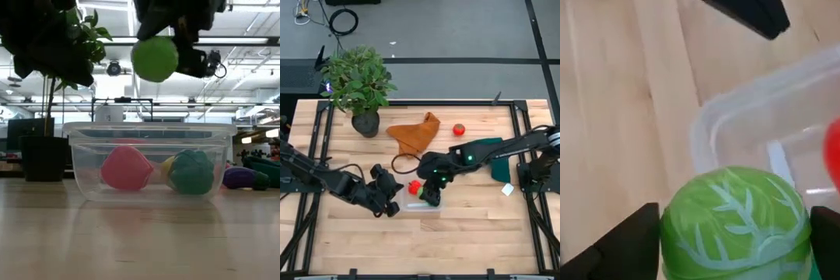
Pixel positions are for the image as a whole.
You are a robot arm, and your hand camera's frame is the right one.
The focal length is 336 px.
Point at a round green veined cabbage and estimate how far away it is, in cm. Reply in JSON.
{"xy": [734, 245], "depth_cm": 8.8}
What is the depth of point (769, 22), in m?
0.123
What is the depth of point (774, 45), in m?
0.265
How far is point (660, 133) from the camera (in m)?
0.308
